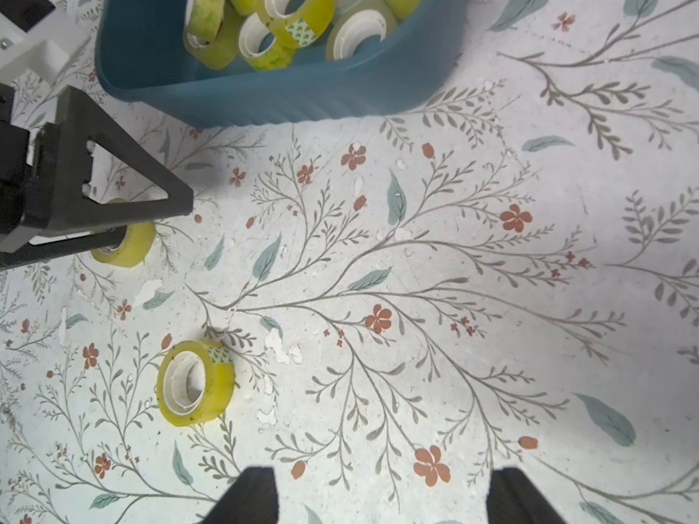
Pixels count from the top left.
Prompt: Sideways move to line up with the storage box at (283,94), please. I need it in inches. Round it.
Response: Best guess: 2 inches left.

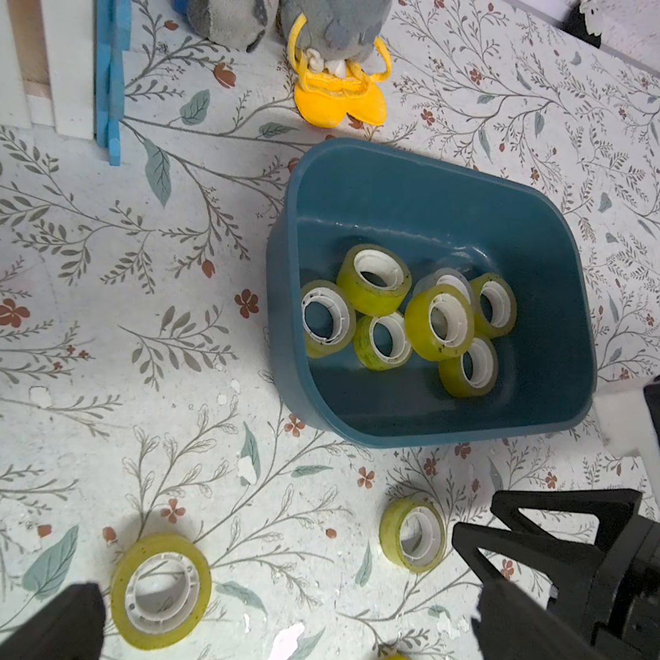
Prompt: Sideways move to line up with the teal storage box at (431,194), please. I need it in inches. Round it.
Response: Best guess: 4 inches right.

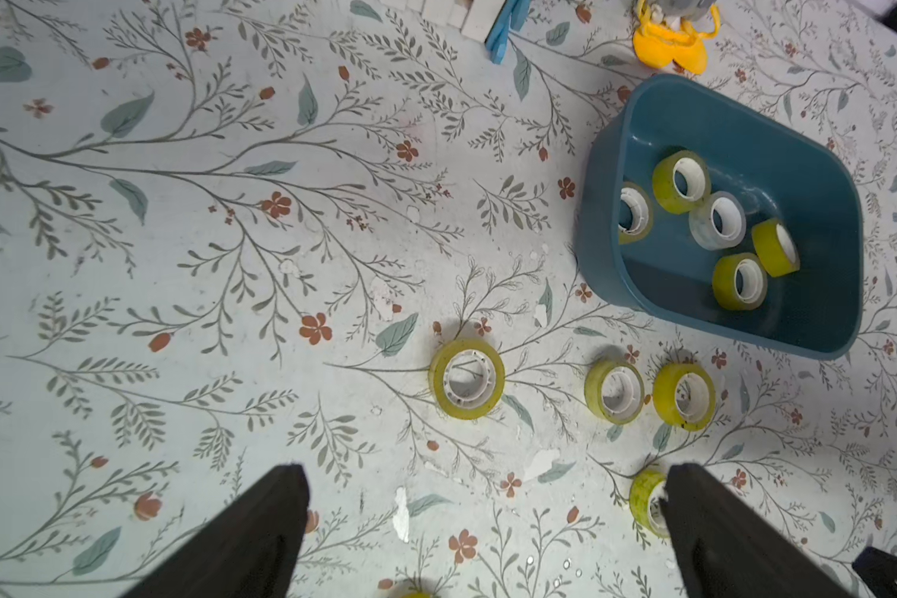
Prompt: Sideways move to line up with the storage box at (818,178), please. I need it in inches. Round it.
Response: Best guess: 11 inches right.

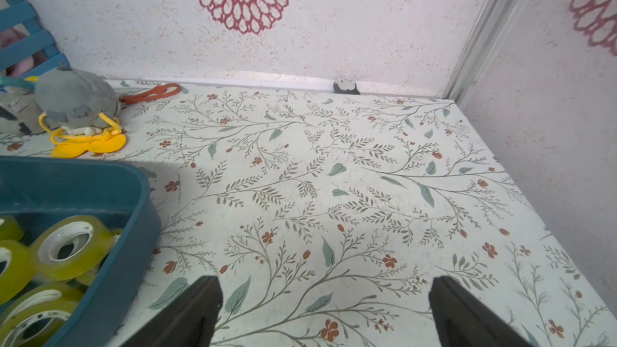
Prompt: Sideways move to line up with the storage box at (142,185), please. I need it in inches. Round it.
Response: Best guess: 7 inches left.

